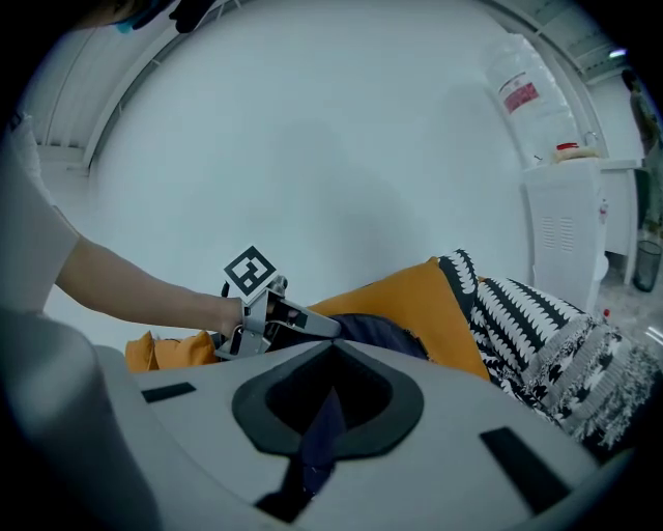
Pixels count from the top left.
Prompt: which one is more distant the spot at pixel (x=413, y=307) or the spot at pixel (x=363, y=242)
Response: spot at pixel (x=363, y=242)

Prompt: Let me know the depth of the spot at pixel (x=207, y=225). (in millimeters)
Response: 503

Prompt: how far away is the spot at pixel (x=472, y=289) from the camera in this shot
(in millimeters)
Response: 374

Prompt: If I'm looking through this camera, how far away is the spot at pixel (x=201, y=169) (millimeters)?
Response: 462

